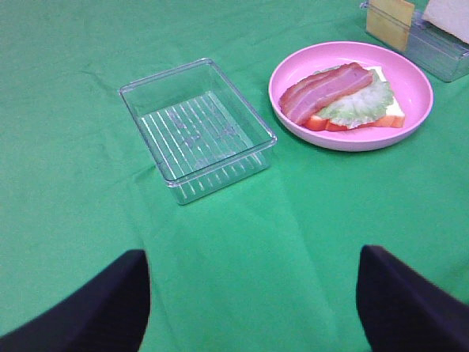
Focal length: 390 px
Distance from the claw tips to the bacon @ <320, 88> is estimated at 42.5 centimeters.
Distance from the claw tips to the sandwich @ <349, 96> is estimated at 42.8 centimeters.
